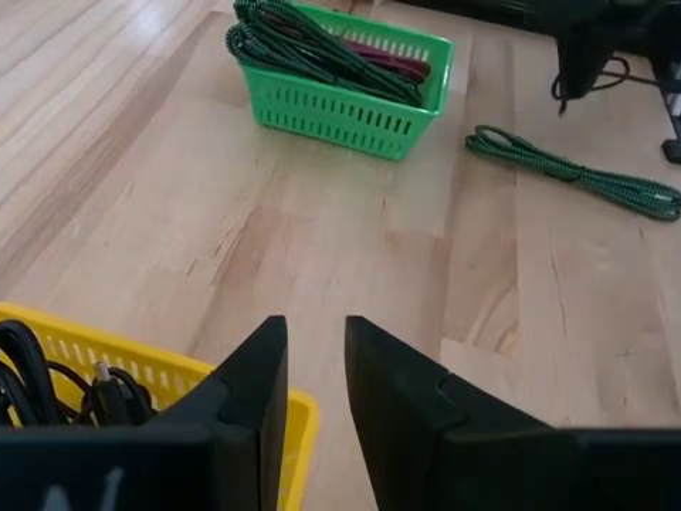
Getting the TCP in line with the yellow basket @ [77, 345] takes 10 centimetres left and 5 centimetres down.
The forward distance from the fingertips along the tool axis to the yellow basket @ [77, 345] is 8 centimetres.
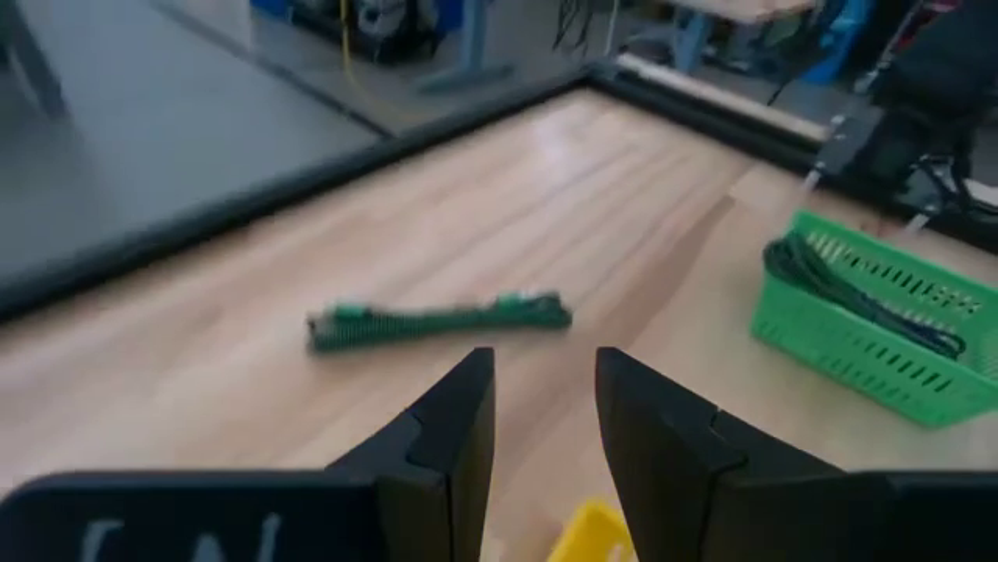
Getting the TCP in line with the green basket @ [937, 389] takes 25 centimetres right and 11 centimetres down.
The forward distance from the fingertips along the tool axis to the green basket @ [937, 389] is 17 centimetres.
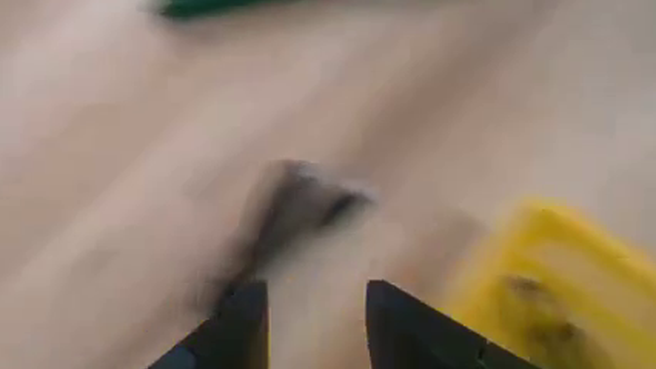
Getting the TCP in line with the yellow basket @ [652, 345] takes 12 centimetres right and 4 centimetres down.
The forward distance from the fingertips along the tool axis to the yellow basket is 5 centimetres.
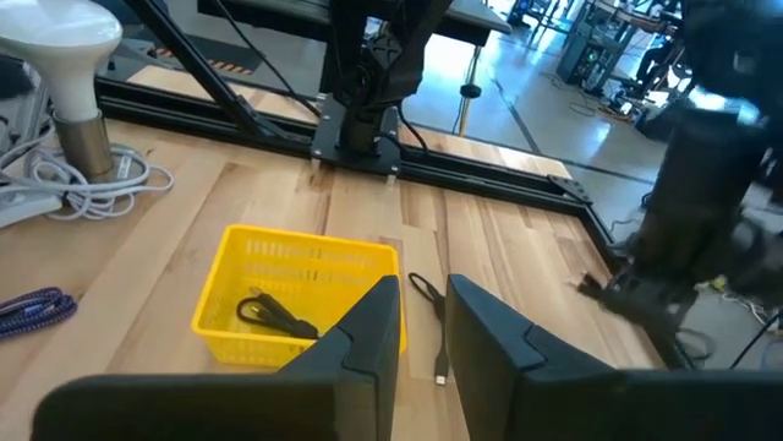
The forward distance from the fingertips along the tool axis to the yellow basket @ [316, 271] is 24 centimetres.
